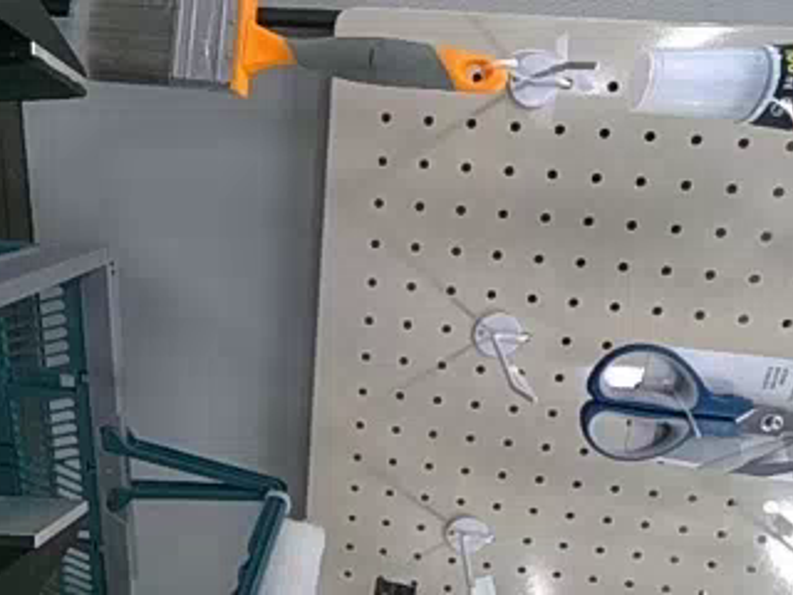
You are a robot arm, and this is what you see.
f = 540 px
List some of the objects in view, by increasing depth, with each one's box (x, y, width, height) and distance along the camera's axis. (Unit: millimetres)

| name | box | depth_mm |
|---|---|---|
| teal handled brush | [74, 0, 434, 97] | 279 |
| white pegboard hook | [496, 35, 104, 74] | 344 |
| white pegboard hook | [473, 312, 65, 90] | 392 |
| white pegboard hook | [444, 516, 52, 79] | 438 |

